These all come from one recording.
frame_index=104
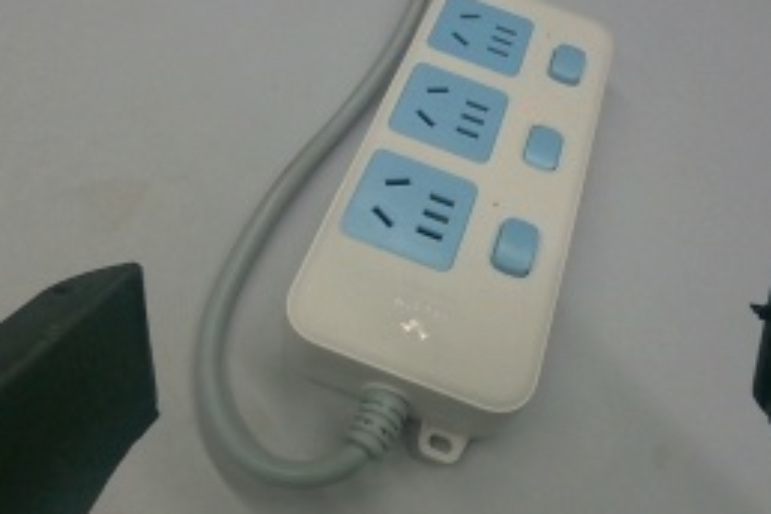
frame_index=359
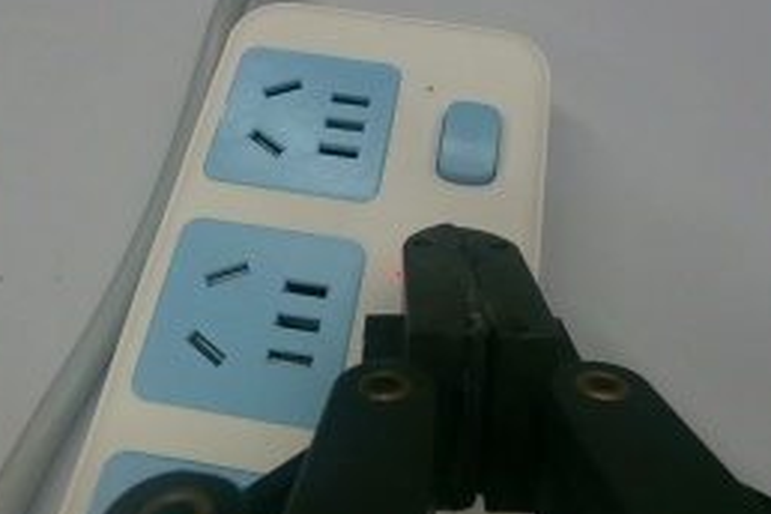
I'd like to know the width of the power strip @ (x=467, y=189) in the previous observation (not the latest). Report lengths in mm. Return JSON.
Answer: {"value_mm": 69}
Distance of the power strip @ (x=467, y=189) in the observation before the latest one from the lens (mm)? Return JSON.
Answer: {"value_mm": 198}
